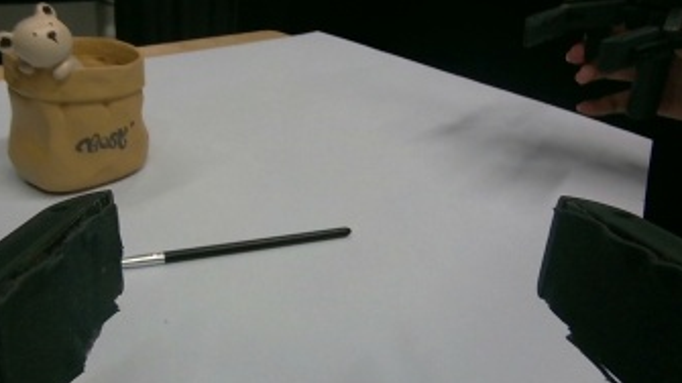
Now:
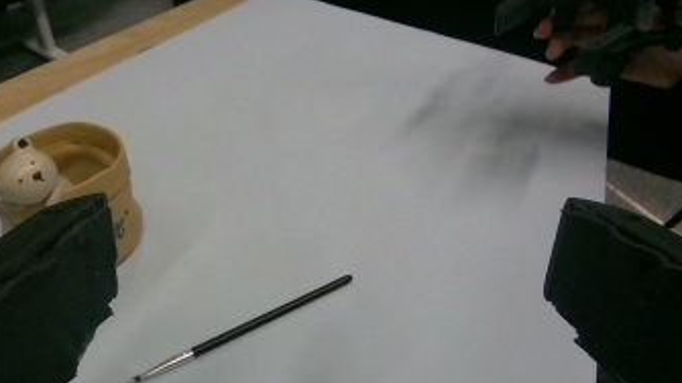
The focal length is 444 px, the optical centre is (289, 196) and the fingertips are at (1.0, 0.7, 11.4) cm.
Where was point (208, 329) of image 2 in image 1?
[186, 243]
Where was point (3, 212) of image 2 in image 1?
[13, 78]
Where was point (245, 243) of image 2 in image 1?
[245, 187]
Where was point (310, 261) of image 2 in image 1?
[308, 212]
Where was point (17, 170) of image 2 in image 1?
[34, 26]
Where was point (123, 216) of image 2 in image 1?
[127, 126]
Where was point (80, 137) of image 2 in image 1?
[105, 53]
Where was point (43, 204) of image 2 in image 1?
[53, 78]
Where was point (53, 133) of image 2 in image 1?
[83, 45]
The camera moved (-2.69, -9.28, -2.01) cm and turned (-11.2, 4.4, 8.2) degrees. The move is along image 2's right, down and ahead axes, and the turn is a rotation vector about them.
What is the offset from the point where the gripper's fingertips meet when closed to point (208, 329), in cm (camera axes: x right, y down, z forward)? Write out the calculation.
Same point in image 1: (186, 243)
Lens distortion: small
Without the rotation = (186, 243) rotated by (11.2, -4.4, -8.2) degrees = (152, 173)
Parallax in y = 173 - 329 = -156 px
Pixels from centre = 173 - 196 = -23 px
Depth = (focal length * move down - pixels from centre * move ahead) / parallax = (444 * (-9.28) - (-23) * (-2.01)) / (-156) = (-4120.32 - 46.23) / (-156) = -4166.55 / (-156) = 26.7 cm
Right of the camera = (x - centre x) * depth / focal length = (208 - 289) * 26.7 / 444 = -4.9 cm
Down from the camera = (y - centre y) * depth / focal length = (329 - 196) * 26.7 / 444 = 8.0 cm
From the fingertips = (right, down, depth) - fingertips = (-4.9, 8.0, 26.7) - (1.0, 0.7, 11.4) = (-5.9, 7.3, 15.3) cm
Between the fingers? no
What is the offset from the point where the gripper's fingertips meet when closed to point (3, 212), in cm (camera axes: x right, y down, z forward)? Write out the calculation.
Same point in image 1: (13, 78)
Lens distortion: small
Without the rotation = (13, 78) rotated by (11.2, -4.4, -8.2) degrees = (-81, 19)
Parallax in y = 19 - 212 = -193 px
Pixels from centre = 19 - 196 = -177 px
Depth = (focal length * move down - pixels from centre * move ahead) / parallax = (444 * (-9.28) - (-177) * (-2.01)) / (-193) = (-4120.32 - 355.77) / (-193) = -4476.09 / (-193) = 23.2 cm
Right of the camera ≈ -15.1 cm
Down from the camera ≈ 0.9 cm
From the fingertips = (right, down, depth) - fingertips = (-15.1, 0.9, 23.2) - (1.0, 0.7, 11.4) = (-16.1, 0.2, 11.8) cm
Between the fingers? no
